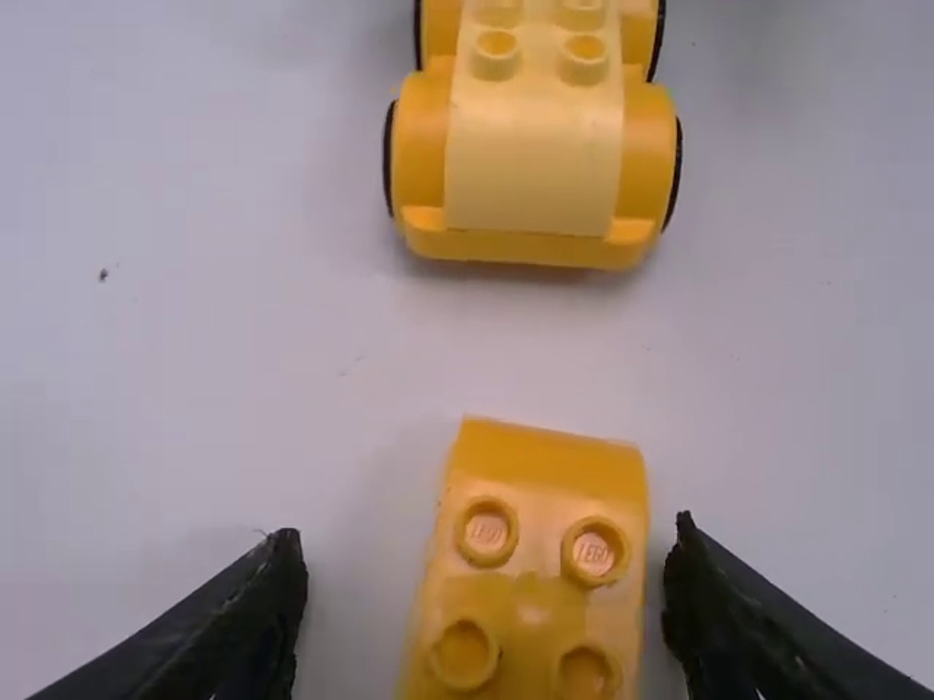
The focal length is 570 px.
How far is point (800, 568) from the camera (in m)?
0.102
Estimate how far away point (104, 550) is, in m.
0.104
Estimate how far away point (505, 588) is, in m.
0.079
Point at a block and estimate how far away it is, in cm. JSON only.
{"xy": [537, 621], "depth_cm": 7.8}
